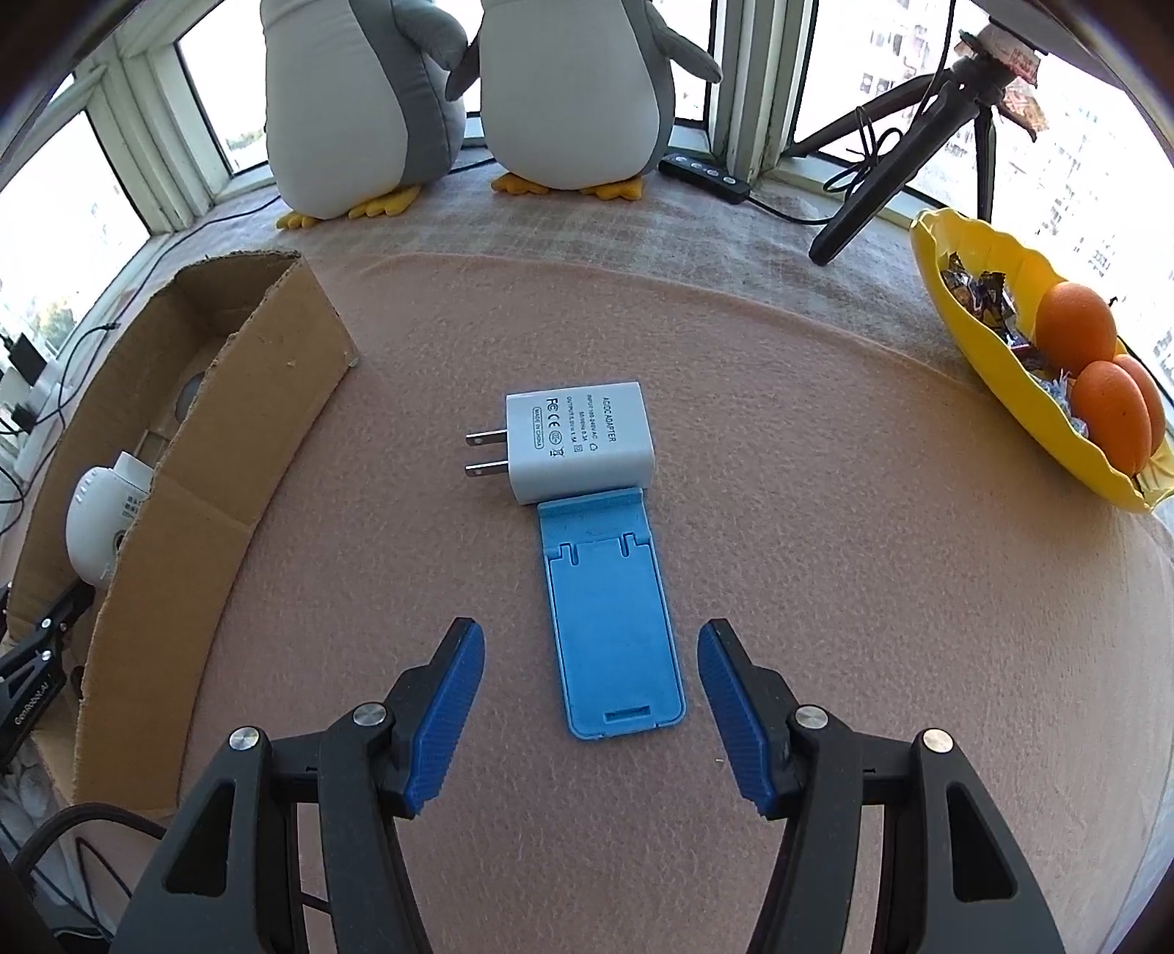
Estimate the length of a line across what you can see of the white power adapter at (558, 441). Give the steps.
Real size ≈ 3.7 cm
Edge pixels: (552, 390), (566, 496)
Apparent size = √((566 − 552)² + (496 − 390)²) = 107 px
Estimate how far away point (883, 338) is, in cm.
19.2
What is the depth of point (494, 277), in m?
0.21
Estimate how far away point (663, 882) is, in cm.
10.7
